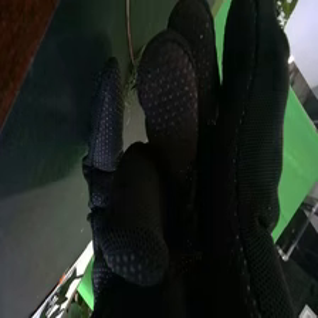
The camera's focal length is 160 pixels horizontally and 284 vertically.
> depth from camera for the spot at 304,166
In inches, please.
Around 49.6 inches.
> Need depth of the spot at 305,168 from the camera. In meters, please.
Around 1.260 meters.
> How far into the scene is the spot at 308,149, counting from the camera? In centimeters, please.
Around 124.4 centimeters.
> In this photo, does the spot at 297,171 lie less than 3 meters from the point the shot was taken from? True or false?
True.
